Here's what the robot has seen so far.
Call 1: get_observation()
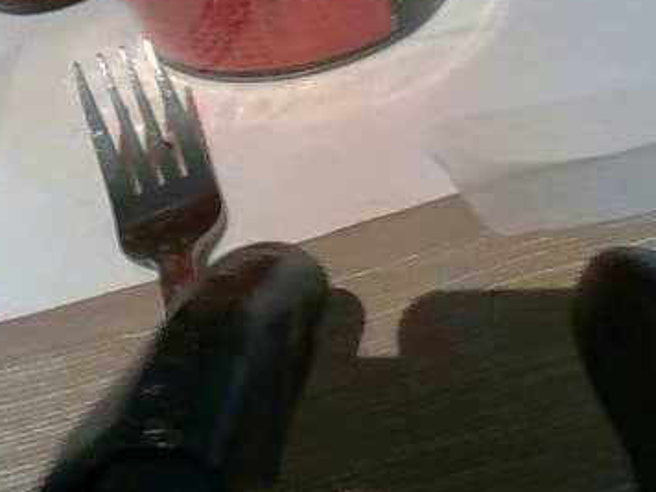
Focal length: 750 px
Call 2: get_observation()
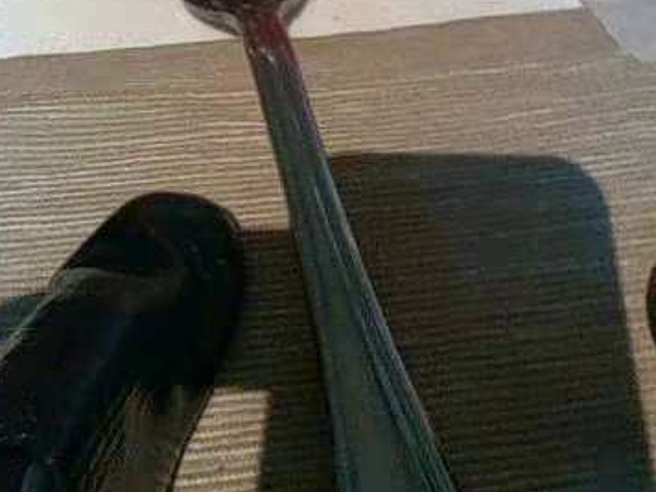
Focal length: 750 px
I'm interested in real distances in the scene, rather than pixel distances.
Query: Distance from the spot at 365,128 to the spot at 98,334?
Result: Straight line: 6 centimeters.
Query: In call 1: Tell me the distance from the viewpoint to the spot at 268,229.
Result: Close to 17 centimeters.
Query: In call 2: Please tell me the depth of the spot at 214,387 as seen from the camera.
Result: The depth is 10 centimeters.
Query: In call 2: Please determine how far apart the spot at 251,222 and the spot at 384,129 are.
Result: Around 3 centimeters, point to point.
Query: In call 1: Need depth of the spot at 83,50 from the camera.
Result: The spot at 83,50 sits about 25 centimeters away.
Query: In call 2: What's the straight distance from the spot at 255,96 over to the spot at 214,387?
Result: About 5 centimeters, straight-line.
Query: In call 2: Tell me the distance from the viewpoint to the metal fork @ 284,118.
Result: The metal fork @ 284,118 sits about 12 centimeters away.
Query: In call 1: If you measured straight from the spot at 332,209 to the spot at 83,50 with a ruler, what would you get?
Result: Straight line: 13 centimeters.
